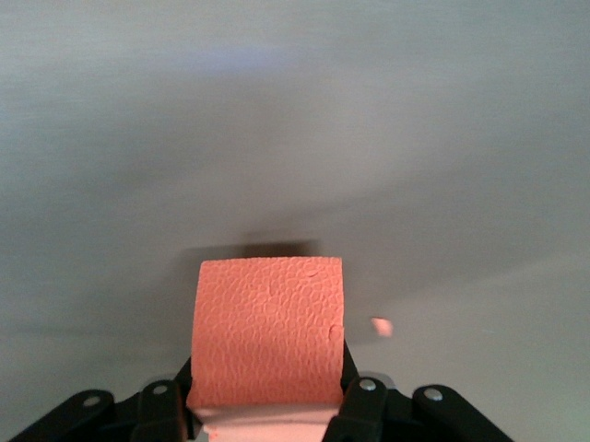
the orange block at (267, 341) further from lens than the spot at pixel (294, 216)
no
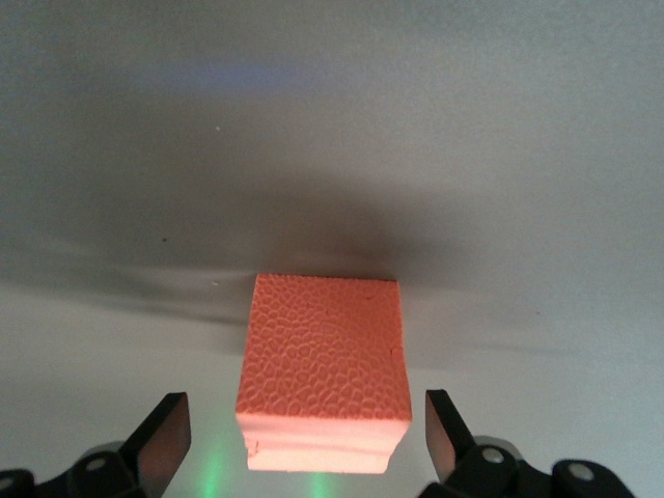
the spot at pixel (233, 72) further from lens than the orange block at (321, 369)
no
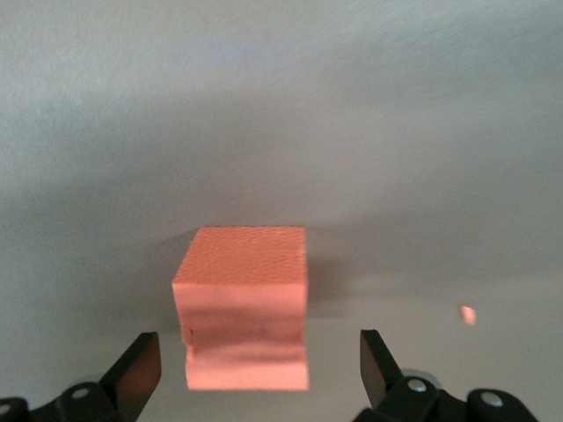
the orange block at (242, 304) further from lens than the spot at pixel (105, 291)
no
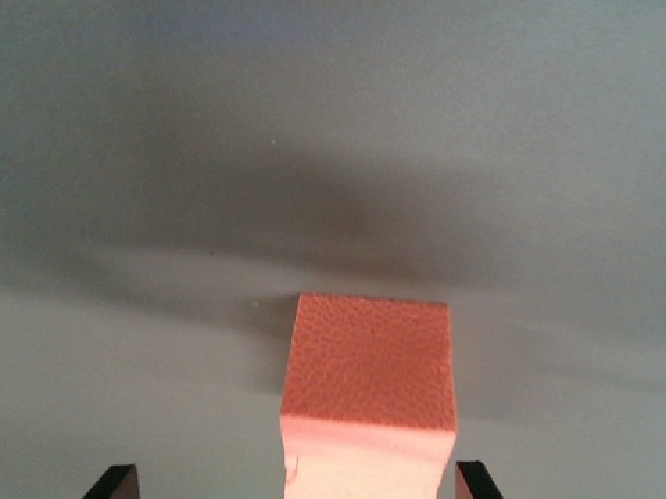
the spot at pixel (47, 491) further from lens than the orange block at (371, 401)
yes
